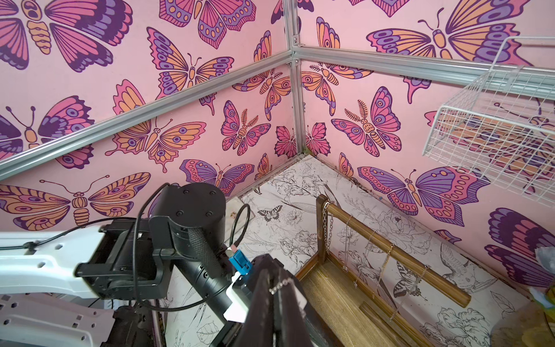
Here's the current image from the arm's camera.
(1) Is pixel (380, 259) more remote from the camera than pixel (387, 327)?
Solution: yes
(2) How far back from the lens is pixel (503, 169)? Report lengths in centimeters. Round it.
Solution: 37 cm
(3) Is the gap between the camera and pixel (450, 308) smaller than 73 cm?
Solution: yes
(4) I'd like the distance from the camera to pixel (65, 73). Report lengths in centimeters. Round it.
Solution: 42 cm
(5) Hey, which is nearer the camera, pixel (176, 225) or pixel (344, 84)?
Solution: pixel (176, 225)
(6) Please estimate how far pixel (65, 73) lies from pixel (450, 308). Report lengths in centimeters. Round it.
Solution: 97 cm
